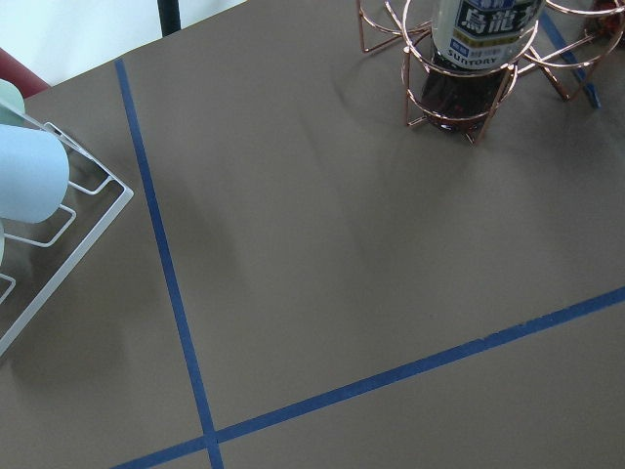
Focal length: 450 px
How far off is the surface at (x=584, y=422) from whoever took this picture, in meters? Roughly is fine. 0.33
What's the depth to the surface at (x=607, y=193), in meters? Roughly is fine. 0.36
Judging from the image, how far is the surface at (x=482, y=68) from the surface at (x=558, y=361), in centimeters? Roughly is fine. 22
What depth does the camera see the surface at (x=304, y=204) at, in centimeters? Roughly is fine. 41
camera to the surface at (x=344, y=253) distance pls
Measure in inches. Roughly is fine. 15
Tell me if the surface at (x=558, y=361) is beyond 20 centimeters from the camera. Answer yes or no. yes
